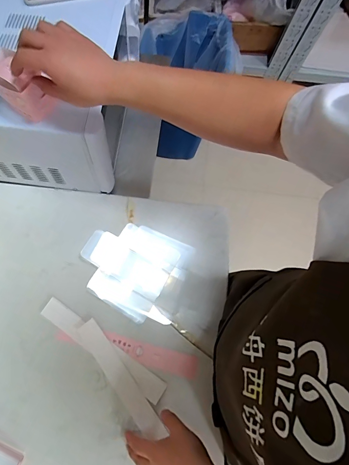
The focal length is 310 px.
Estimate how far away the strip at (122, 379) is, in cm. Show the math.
Edge pixels: (84, 323), (159, 439)
Real span ≈ 27.1 cm
Span in the image = sqrt((159 - 84)^2 + (439 - 323)^2) = 138 px
Depth = focal length * real span / span in the image = 310 * 27.1 / 138 = 60.9 cm
